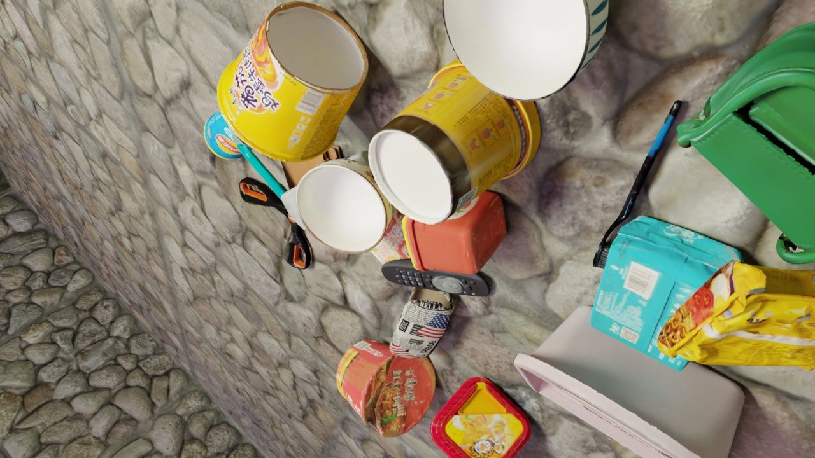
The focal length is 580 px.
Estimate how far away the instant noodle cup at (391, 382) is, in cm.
92.6
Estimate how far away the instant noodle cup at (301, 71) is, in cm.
60.0
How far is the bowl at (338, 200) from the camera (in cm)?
67.9
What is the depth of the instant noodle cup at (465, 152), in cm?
51.4
